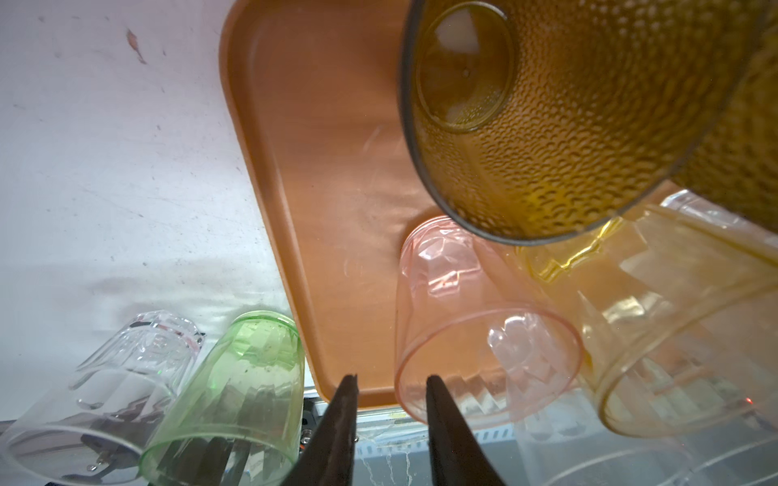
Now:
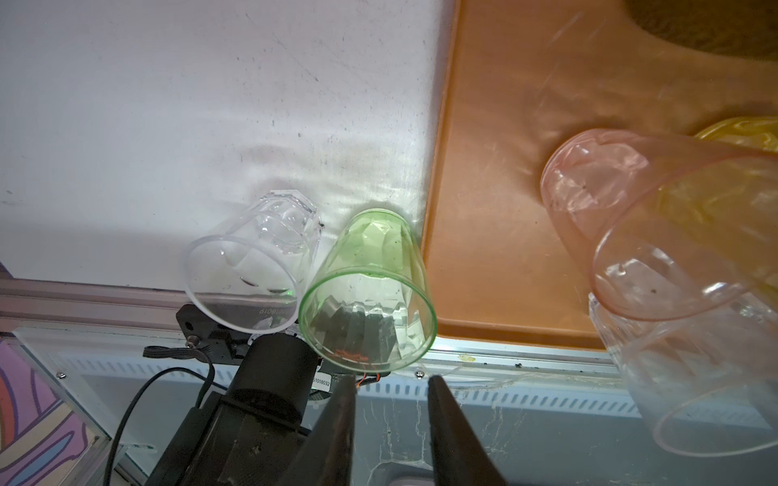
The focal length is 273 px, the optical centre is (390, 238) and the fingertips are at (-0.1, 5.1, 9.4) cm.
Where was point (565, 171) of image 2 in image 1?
[409, 265]
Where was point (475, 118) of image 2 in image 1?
[315, 226]
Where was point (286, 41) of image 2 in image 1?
[94, 188]
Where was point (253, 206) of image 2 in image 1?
[113, 341]
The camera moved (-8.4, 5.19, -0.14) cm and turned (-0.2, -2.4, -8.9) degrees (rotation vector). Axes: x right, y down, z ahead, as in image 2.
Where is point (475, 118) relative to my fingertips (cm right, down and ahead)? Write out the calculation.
Match in image 1: (315, 226)
Lens distortion: small
Corrected for the turn = (315, 226) rotated by (0.2, 2.4, 8.9) degrees = (330, 215)
Shift in x = 330 - 475 = -145 px
Pixels from centre = 330 - 390 = -60 px
Depth = (focal length · move right - pixels from centre · move ahead) / shift = (273 · (-8.4) - (-60) · (-0.14)) / (-145) = (-2293.2 - 8.4) / (-145) = -2301.6 / (-145) = 15.9 cm
Right of the camera ≈ 5.0 cm
Down from the camera ≈ -6.6 cm
Offset = (right, down, depth) - fingertips = (5.0, -6.6, 15.9) - (-0.1, 5.1, 9.4) = (5.1, -11.7, 6.5) cm
Between the fingers? no
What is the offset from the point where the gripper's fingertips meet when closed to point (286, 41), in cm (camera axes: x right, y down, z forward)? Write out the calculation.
Match in image 1: (94, 188)
Lens distortion: small
Corrected for the turn = (94, 188) rotated by (0.2, 2.4, 8.9) degrees = (128, 147)
Shift in x = 128 - 286 = -158 px
Pixels from centre = 128 - 390 = -262 px
Depth = (focal length · move right - pixels from centre · move ahead) / shift = (273 · (-8.4) - (-262) · (-0.14)) / (-158) = (-2293.2 - 36.68) / (-158) = -2329.88 / (-158) = 14.7 cm
Right of the camera ≈ -5.6 cm
Down from the camera ≈ -10.0 cm
Offset = (right, down, depth) - fingertips = (-5.6, -10.0, 14.7) - (-0.1, 5.1, 9.4) = (-5.5, -15.1, 5.3) cm
Between the fingers? no
